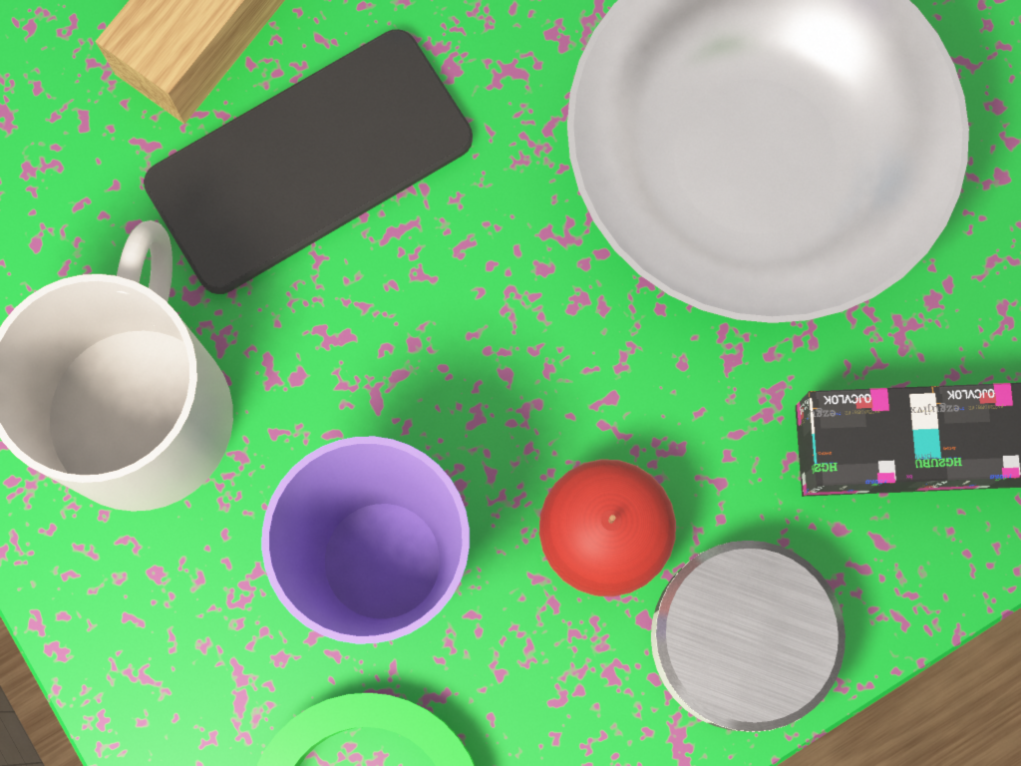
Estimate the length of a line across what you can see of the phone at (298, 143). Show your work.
Physical size ~ 7.4 cm
Endpoints: (272, 97), (345, 223)
Apparent size = sqrt((345 - 272)**2 + (223 - 97)**2) = 146 px
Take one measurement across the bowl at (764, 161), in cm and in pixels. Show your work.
Physical size ~ 18.4 cm
Endpoints: (571, 161), (966, 161)
Apparent size = 966 - 571 = 395 px
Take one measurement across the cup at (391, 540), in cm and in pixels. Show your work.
Physical size ~ 8.5 cm
Endpoints: (262, 540), (469, 540)
Apparent size = 469 - 262 = 207 px
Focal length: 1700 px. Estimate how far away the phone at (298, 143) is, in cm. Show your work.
Depth = focal length * physical size / apparent size = 1700 * 7.4 / 146 = 86.2 cm
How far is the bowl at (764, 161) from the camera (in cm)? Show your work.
Depth = focal length * physical size / apparent size = 1700 * 18.4 / 395 = 79.2 cm
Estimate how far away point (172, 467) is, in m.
0.742
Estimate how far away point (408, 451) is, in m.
0.706
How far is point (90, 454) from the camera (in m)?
0.805
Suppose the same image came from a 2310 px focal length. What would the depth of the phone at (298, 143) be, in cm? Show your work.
Depth = focal length * physical size / apparent size = 2310 * 7.4 / 146 = 117.1 cm
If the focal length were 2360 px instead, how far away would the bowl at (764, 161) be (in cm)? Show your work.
Depth = focal length * physical size / apparent size = 2360 * 18.4 / 395 = 109.9 cm
